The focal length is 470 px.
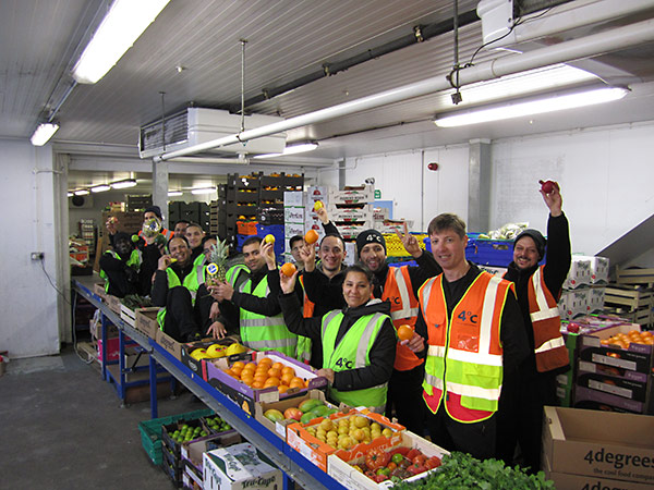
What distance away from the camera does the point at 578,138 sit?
9.03m

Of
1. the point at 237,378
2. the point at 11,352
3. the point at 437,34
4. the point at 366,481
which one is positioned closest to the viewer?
the point at 366,481

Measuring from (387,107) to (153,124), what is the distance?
132 inches

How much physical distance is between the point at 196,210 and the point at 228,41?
33.2ft

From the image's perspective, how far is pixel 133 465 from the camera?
4492 mm

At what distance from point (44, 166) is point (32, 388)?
376 cm

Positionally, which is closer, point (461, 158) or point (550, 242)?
point (550, 242)

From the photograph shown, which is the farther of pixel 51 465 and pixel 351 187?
pixel 351 187

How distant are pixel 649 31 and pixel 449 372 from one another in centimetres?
181

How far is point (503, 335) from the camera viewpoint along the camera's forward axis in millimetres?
2418

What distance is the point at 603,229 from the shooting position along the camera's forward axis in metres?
8.80

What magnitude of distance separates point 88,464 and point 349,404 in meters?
3.13

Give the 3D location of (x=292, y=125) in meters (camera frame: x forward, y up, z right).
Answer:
(4.27, 1.08, -0.31)

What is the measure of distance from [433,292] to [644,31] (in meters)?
1.53

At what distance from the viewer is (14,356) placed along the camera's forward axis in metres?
8.09

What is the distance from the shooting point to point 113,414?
224 inches

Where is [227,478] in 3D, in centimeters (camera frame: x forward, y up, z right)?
(289, -143, -61)

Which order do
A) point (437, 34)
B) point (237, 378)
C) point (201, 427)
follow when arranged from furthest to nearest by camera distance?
1. point (201, 427)
2. point (437, 34)
3. point (237, 378)

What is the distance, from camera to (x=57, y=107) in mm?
5492

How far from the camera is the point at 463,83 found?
112 inches

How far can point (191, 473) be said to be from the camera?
3799 mm

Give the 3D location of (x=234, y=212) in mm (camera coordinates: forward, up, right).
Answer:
(10461, 714, -2046)

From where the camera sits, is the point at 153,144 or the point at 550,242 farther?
the point at 153,144
